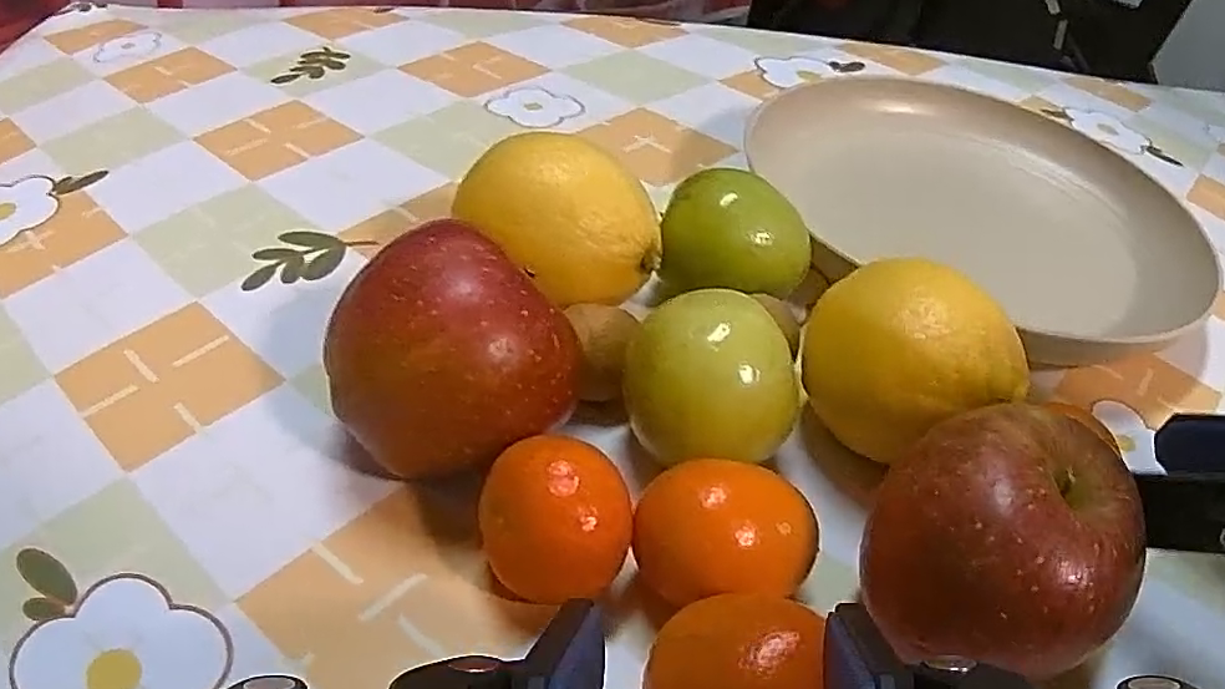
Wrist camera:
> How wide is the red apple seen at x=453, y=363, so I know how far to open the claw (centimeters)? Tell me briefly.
I'd estimate 5.5 cm.
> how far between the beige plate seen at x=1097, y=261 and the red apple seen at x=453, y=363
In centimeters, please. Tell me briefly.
28.0 cm
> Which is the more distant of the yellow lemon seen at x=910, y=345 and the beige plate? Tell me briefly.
That's the beige plate.
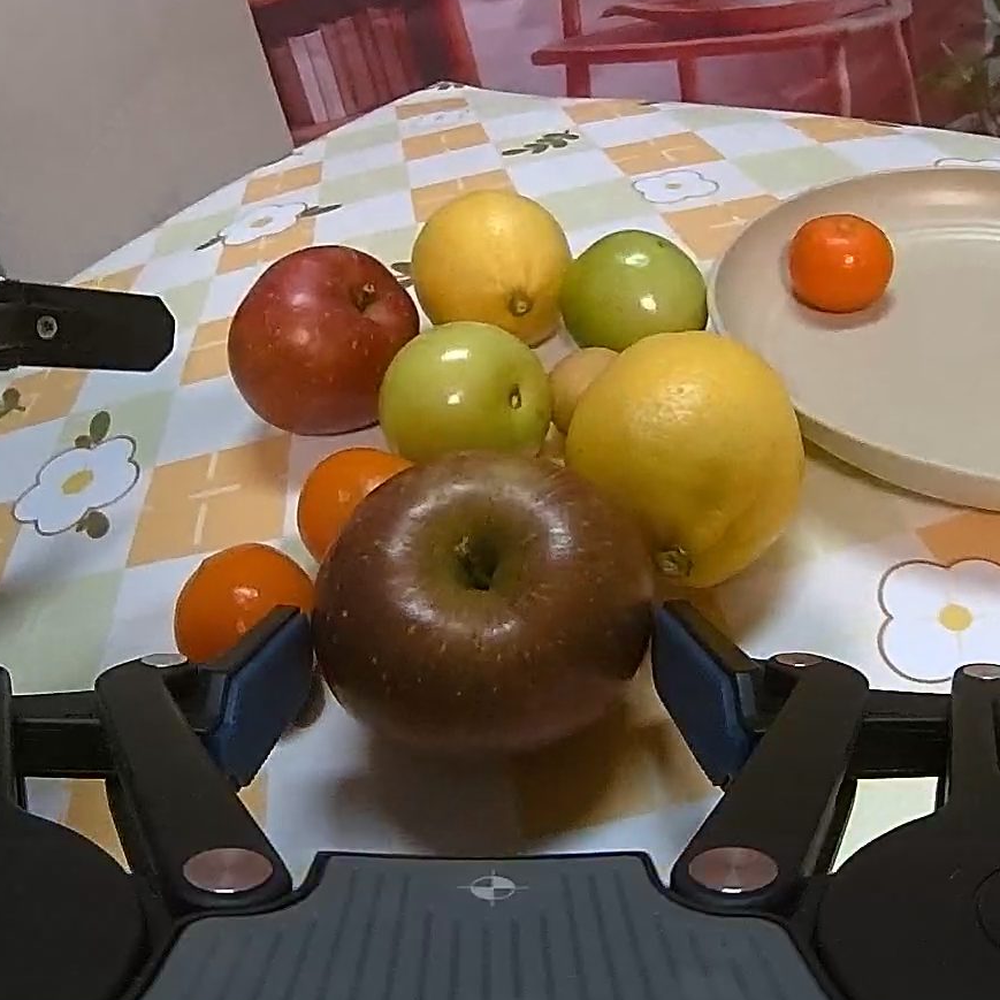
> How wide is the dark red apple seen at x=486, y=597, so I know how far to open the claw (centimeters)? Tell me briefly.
I'd estimate 5.4 cm.
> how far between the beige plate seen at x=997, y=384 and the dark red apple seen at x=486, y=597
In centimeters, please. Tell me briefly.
19.0 cm
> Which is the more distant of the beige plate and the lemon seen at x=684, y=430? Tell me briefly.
That's the beige plate.
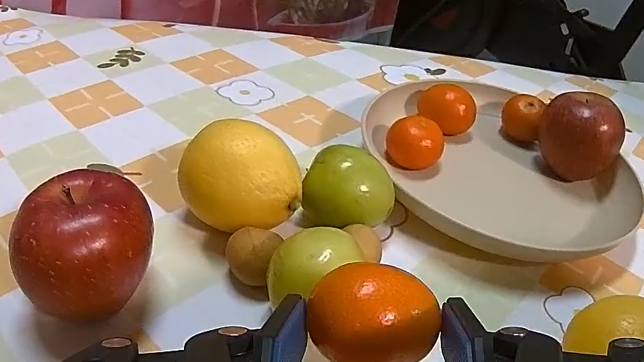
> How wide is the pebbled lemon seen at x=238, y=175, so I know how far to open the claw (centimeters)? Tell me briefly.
I'd estimate 6.0 cm.
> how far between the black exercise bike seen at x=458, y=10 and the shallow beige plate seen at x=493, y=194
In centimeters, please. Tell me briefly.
117.7 cm
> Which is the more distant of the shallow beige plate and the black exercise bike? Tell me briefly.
That's the black exercise bike.
